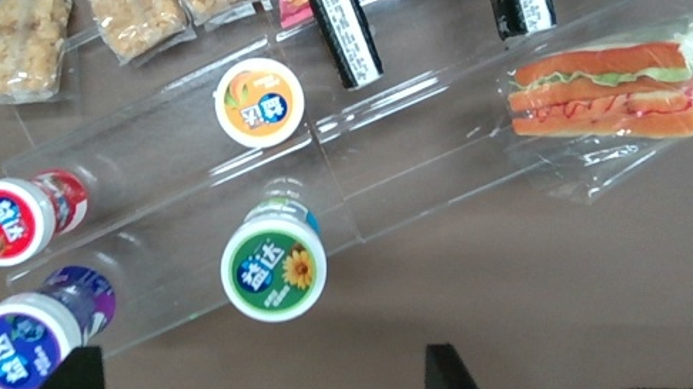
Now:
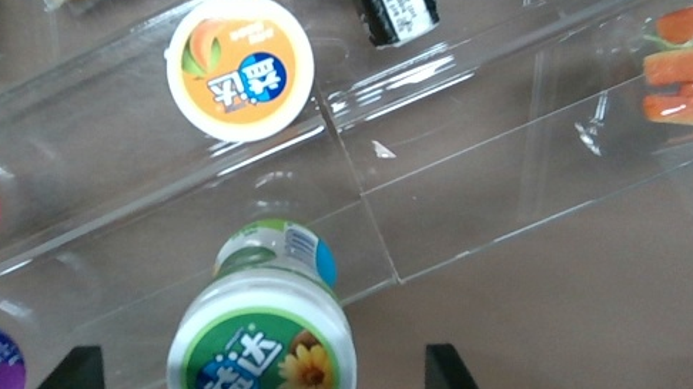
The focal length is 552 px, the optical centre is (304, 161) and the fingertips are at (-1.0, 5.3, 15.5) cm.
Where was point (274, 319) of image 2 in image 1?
[281, 236]
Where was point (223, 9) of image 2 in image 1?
[249, 67]
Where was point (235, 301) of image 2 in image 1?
[259, 226]
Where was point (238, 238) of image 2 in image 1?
[257, 207]
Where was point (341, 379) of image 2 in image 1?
[317, 271]
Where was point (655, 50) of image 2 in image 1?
[514, 90]
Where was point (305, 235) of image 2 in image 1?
[299, 204]
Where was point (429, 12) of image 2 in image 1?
[377, 67]
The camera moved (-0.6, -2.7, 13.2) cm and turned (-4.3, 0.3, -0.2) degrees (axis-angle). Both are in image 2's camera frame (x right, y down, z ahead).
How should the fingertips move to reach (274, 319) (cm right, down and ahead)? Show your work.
Same point in image 1: (281, 236)
Lens distortion: small
With the camera's turn undone = (281, 236) rotated by (4.3, -0.3, 0.2) degrees = (278, 194)
Shift in y = 194 − 319 = -125 px
Pixels from centre = 194 − 161 = 33 px
Depth = (focal length × move down − pixels from centre × move ahead) ÷ shift = (552 × (-2.7) − 33 × 13.2) ÷ (-125) = (-1490.4 − 435.6) ÷ (-125) = -1926 ÷ (-125) = 15.4 cm
Right of the camera = (x − centre x) × depth ÷ focal length = (274 − 304) × 15.4 ÷ 552 = -0.8 cm
Down from the camera = (y − centre y) × depth ÷ focal length = (319 − 161) × 15.4 ÷ 552 = 4.4 cm
Offset = (right, down, depth) − fingertips = (-0.8, 4.4, 15.4) − (-1.0, 5.3, 15.5) = (0.2, -0.9, -0.1) cm
Would closing now pinch that exact spot? yes
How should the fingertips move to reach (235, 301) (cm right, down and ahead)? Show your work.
Same point in image 1: (259, 226)
Lens distortion: small
With the camera's turn undone = (259, 226) rotated by (4.3, -0.3, 0.2) degrees = (256, 184)
Shift in y = 184 − 301 = -117 px
Pixels from centre = 184 − 161 = 23 px
Depth = (focal length × move down − pixels from centre × move ahead) ÷ shift = (552 × (-2.7) − 23 × 13.2) ÷ (-117) = (-1490.4 − 303.6) ÷ (-117) = -1794 ÷ (-117) = 15.3 cm
Right of the camera = (x − centre x) × depth ÷ focal length = (235 − 304) × 15.3 ÷ 552 = -1.9 cm
Down from the camera = (y − centre y) × depth ÷ focal length = (301 − 161) × 15.3 ÷ 552 = 3.9 cm
Offset = (right, down, depth) − fingertips = (-1.9, 3.9, 15.3) − (-1.0, 5.3, 15.5) = (-0.9, -1.4, -0.2) cm
Would closing now pinch that exact spot? maybe
